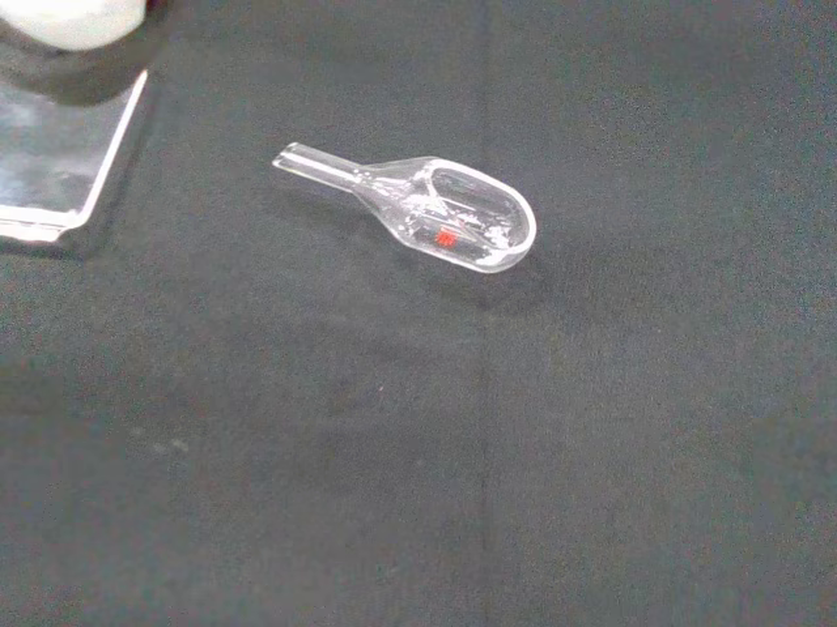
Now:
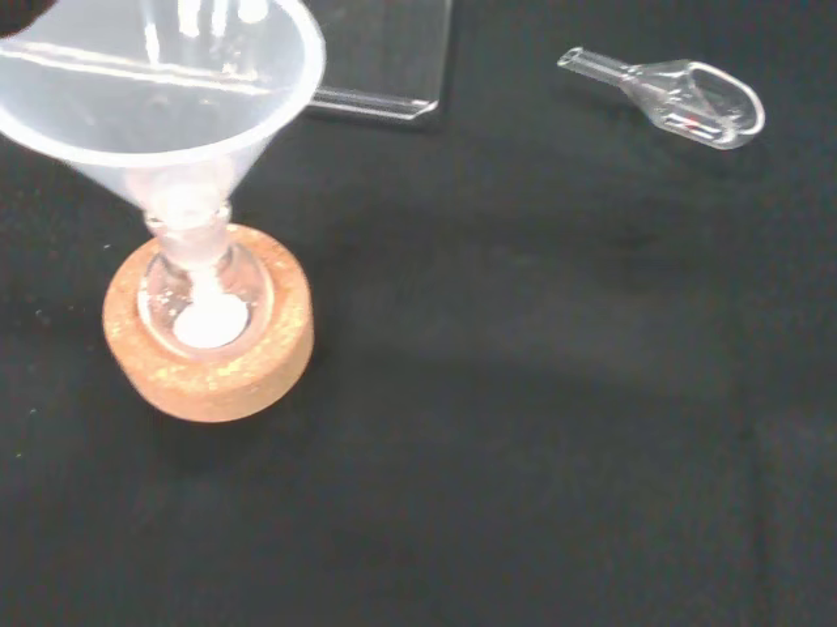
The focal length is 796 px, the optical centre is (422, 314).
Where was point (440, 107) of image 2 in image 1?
[98, 223]
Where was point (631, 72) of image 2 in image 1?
[362, 173]
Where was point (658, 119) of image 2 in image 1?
[402, 234]
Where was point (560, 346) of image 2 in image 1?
[201, 586]
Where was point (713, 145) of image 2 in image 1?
[475, 267]
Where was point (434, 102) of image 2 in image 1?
[87, 216]
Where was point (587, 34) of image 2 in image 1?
[328, 127]
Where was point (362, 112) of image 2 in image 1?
out of view
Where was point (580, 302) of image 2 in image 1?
[248, 507]
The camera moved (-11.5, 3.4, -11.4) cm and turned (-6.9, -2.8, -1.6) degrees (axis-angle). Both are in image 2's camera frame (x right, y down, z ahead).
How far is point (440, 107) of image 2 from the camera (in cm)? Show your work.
Match in image 1: (98, 223)
Lens distortion: small
Without the rotation = (98, 223) rotated by (6.9, 2.8, 1.6) degrees = (140, 118)
Parallax in x = 140 - 440 = -300 px
Pixels from centre = 140 - 422 = -282 px
Depth = (focal length * move right - pixels from centre * move ahead) / parallax = (796 * (-11.5) - (-282) * (-11.4)) / (-300) = (-9154 - 3214.8) / (-300) = -12368.8 / (-300) = 41.2 cm
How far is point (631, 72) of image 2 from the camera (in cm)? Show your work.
Match in image 1: (362, 173)
Lens distortion: small
Without the rotation = (362, 173) rotated by (6.9, 2.8, 1.6) degrees = (405, 71)
Parallax in x = 405 - 631 = -226 px
Pixels from centre = 405 - 422 = -17 px
Depth = (focal length * move right - pixels from centre * move ahead) / parallax = (796 * (-11.5) - (-17) * (-11.4)) / (-226) = (-9154 - 193.8) / (-226) = -9347.8 / (-226) = 41.4 cm
